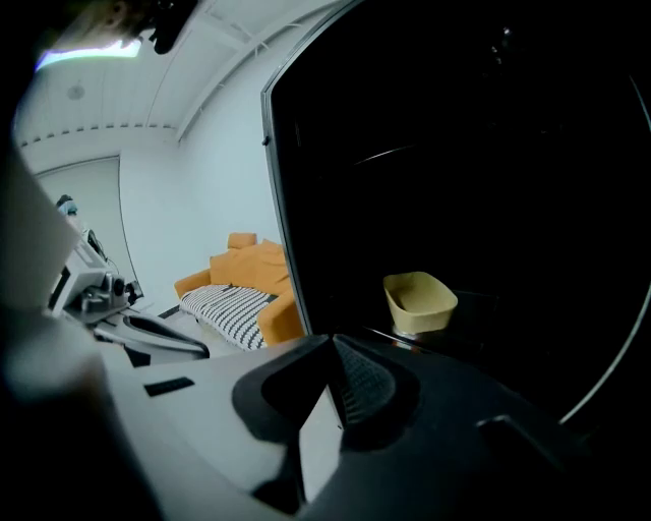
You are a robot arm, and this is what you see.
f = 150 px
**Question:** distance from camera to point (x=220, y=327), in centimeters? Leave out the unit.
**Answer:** 73.2

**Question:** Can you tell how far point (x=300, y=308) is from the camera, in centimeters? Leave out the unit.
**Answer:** 25.1

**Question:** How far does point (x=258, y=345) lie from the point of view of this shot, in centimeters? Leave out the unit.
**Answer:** 57.6

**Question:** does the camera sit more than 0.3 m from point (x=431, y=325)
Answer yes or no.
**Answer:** no

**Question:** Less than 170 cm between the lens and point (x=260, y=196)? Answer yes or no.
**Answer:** yes

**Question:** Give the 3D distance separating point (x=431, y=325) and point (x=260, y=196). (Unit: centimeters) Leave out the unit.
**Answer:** 135.4

